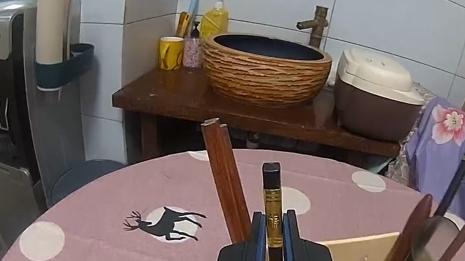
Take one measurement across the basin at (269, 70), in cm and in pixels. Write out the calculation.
Real span ≈ 34.6 cm
Edges: (202, 63), (327, 79)
Apparent span = √((327 − 202)² + (79 − 63)²) = 126 px
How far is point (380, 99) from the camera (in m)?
0.667
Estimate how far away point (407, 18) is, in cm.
101.7
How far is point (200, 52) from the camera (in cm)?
98.0
